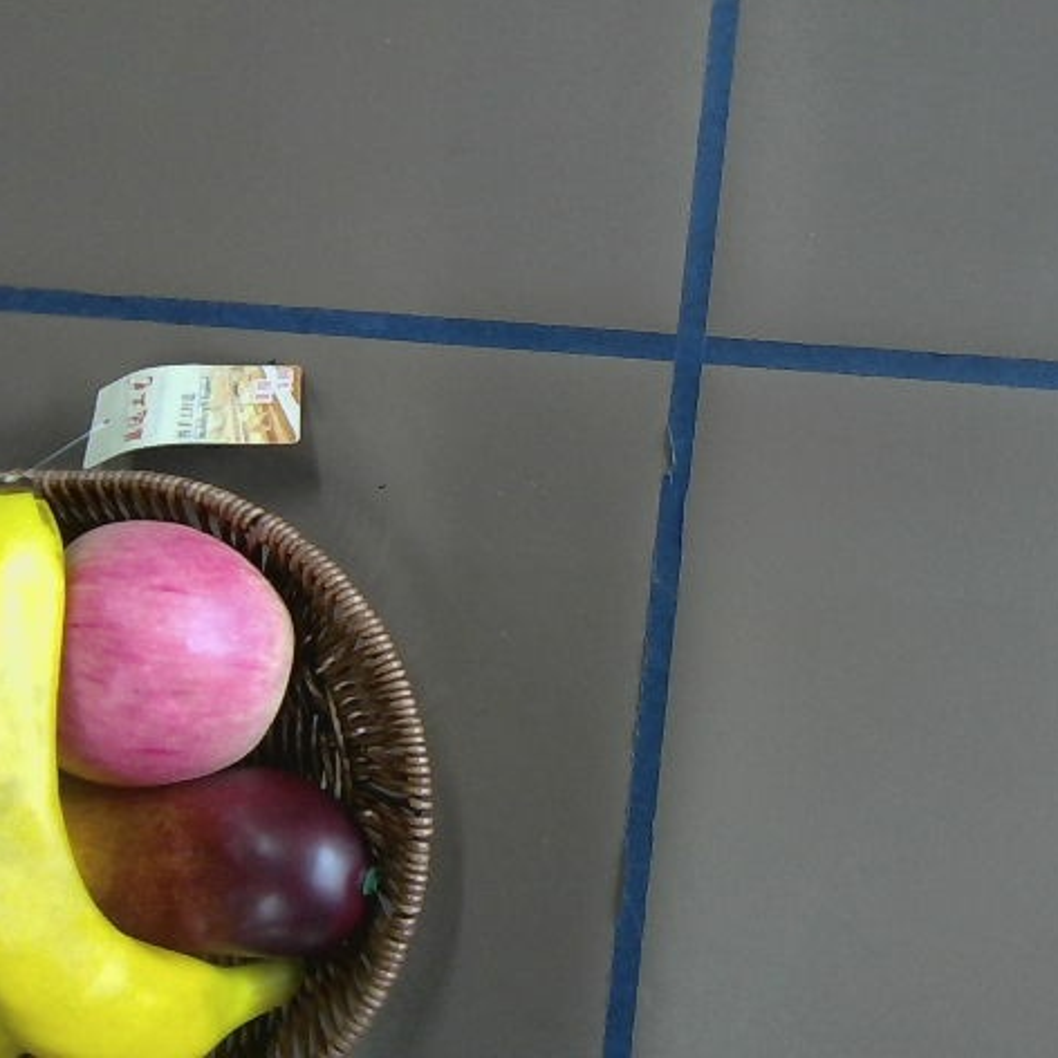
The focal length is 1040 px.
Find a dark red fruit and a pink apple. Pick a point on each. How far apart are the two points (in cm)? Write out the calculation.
Dark red fruit: pixel (243, 857), depth ≈ 32.0 cm
Pink apple: pixel (160, 653), depth ≈ 30.7 cm
Difference across the image ≈ 6.8 cm
Depth difference = 32.0 - 30.7 = 1.3 cm
Distance = sqrt(difference across the image^2 + depth difference^2) = sqrt(6.8^2 + 1.3^2) = 6.9 cm
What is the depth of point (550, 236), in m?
0.384
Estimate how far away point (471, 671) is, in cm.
38.0
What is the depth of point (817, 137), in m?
0.375
